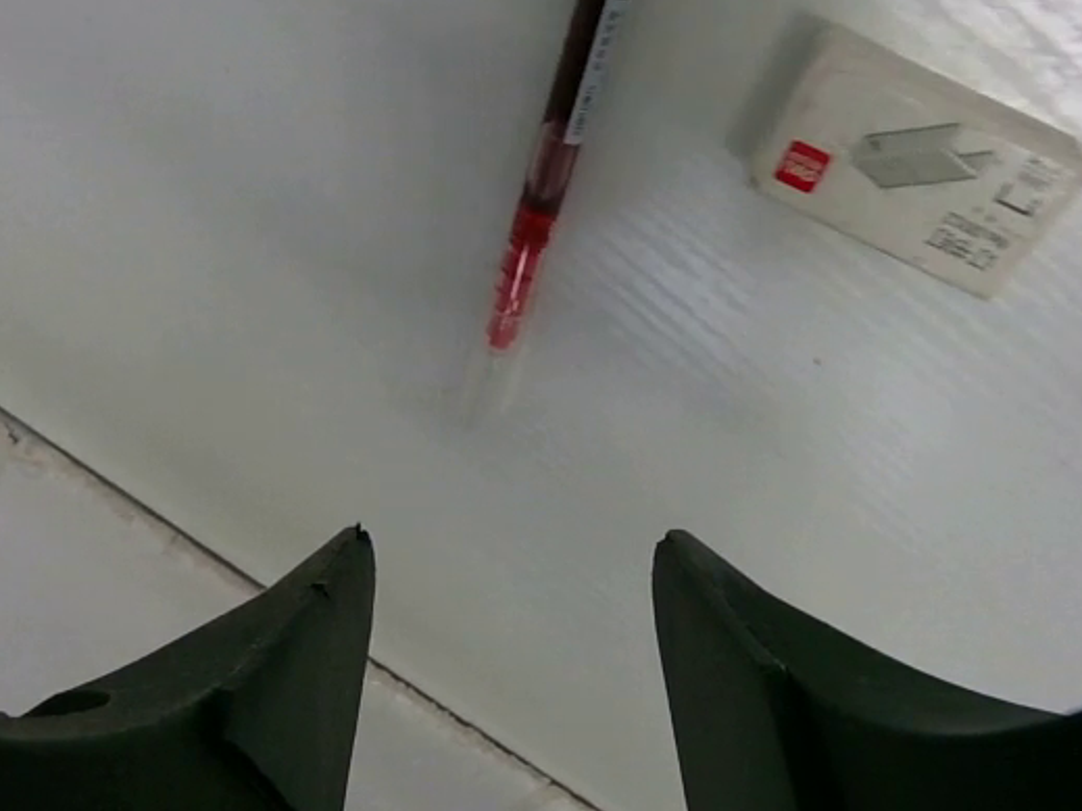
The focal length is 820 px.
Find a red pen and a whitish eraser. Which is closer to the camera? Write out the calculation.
Red pen: at (555, 124), depth ≈ 17.4 cm
Whitish eraser: at (920, 155), depth ≈ 14.9 cm
Comparison: 14.9 < 17.4
Answer: whitish eraser
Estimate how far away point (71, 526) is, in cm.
30.7
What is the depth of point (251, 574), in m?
0.298
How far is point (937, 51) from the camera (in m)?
0.152
